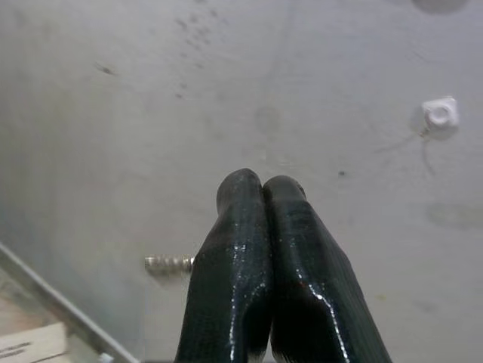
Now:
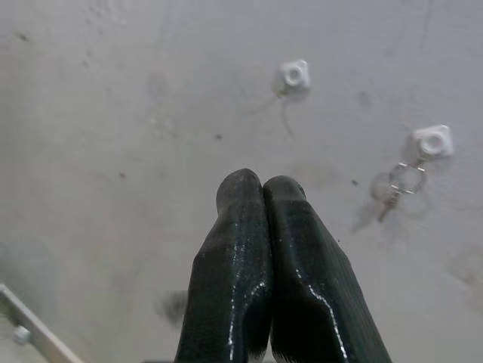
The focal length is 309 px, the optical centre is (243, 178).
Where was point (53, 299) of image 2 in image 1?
[141, 329]
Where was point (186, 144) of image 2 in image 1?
[303, 181]
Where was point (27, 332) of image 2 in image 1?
[111, 359]
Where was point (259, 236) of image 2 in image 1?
on the gripper
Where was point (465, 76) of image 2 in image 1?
out of view
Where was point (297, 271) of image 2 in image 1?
on the gripper
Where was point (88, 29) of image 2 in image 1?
[183, 62]
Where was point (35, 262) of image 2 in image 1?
[120, 292]
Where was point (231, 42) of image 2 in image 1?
[360, 78]
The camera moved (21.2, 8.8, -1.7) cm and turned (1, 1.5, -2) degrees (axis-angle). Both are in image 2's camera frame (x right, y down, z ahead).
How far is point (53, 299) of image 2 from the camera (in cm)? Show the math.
In image 1: (141, 329)
Lens distortion: small
Corrected for the turn = (141, 329) rotated by (-1, -1.5, 2) degrees = (126, 333)
Parallax in x = 126 - 53 = 73 px
Pixels from centre = 126 - 243 = -117 px
Depth = (focal length * move right - pixels from centre * move ahead) / parallax = (309 * 21.2 - (-117) * (-1.7)) / 73 = (6550.8 - 198.9) / 73 = 6351.9 / 73 = 87.0 cm
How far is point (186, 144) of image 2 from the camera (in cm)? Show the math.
In image 1: (303, 181)
Lens distortion: small
Corrected for the turn = (303, 181) rotated by (-1, -1.5, 2) degrees = (294, 188)
Parallax in x = 294 - 186 = 108 px
Pixels from centre = 294 - 243 = 51 px
Depth = (focal length * move right - pixels from centre * move ahead) / parallax = (309 * 21.2 - 51 * (-1.7)) / 108 = (6550.8 - (-86.7)) / 108 = 6637.5 / 108 = 61.5 cm
